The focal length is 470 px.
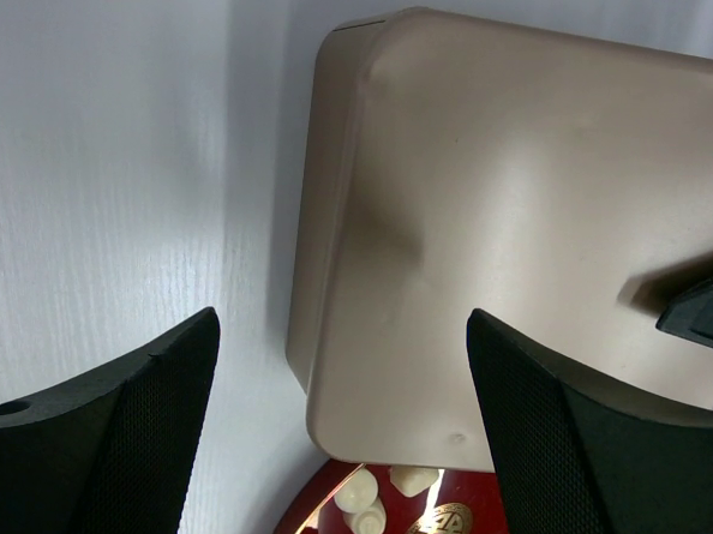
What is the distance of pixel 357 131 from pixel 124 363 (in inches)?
3.86

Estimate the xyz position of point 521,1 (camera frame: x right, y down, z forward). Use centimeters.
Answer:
(8.4, -13.5, 23.8)

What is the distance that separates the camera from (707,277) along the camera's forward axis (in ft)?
0.603

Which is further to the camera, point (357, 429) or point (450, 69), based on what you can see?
point (357, 429)

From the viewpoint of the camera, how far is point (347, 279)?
172 millimetres

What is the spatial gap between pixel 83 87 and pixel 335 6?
0.350 ft

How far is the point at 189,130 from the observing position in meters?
0.193

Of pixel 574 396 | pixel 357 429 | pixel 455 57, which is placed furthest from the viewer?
pixel 357 429

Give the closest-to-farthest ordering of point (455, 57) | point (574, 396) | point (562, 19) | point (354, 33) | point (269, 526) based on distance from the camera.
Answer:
point (574, 396) → point (455, 57) → point (354, 33) → point (562, 19) → point (269, 526)

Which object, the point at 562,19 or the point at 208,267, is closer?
the point at 208,267

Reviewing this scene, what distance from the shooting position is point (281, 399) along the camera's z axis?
10.22 inches

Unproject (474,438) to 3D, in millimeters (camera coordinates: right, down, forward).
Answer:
(52, 75, 206)

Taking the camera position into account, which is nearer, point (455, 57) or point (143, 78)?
point (455, 57)

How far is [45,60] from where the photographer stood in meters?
0.165

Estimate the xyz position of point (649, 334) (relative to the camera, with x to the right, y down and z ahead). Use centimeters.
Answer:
(12.0, 2.7, 19.2)

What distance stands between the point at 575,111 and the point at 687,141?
4.4 centimetres

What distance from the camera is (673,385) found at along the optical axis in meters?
0.203

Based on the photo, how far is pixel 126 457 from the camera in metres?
0.087

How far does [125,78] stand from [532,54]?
14.7 centimetres

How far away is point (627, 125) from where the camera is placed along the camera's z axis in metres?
0.159

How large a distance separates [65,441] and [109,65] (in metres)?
0.155

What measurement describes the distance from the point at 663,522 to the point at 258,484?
0.821 feet

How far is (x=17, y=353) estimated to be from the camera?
0.638 feet
